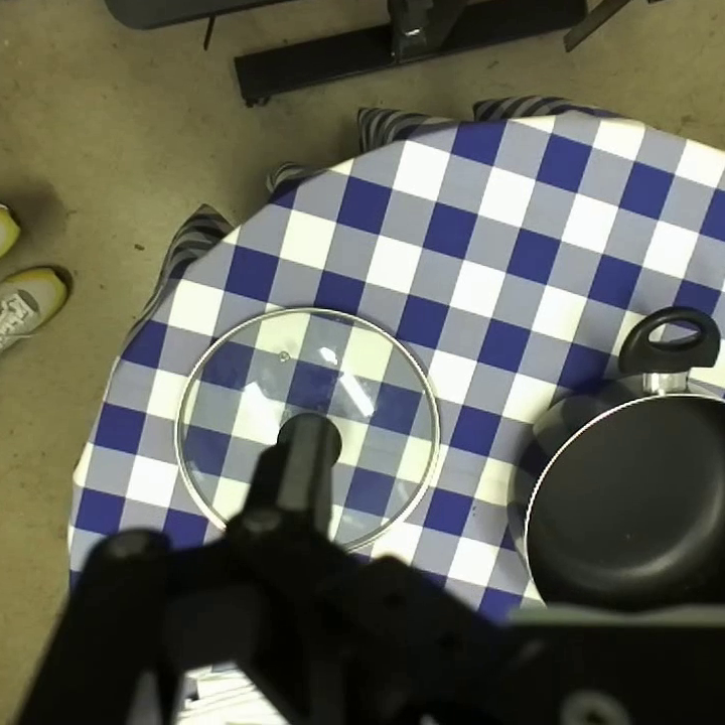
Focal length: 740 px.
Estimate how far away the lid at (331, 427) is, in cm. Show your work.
Actual span ≈ 24.6 cm
Edge pixels: (180, 402), (439, 446)
Apparent span = √((439 - 180)² + (446 - 402)²) = 263 px
Distance from the camera = focal length × actual span / apparent span = 740 × 24.6 / 263 = 69.2 cm
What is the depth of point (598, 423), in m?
0.702
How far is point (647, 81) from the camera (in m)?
1.390
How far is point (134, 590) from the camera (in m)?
0.098
